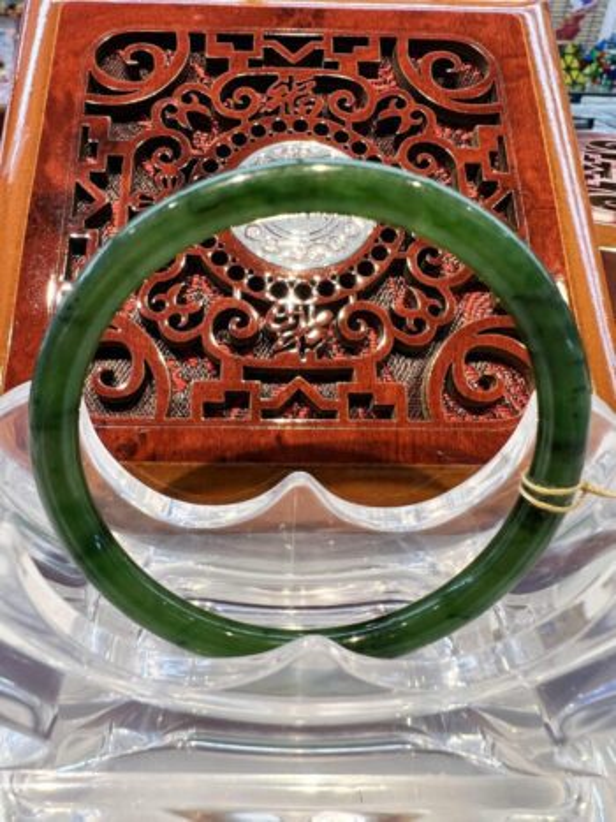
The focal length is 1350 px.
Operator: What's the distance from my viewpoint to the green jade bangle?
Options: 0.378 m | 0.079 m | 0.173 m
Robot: 0.173 m
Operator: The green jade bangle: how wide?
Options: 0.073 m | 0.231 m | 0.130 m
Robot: 0.073 m
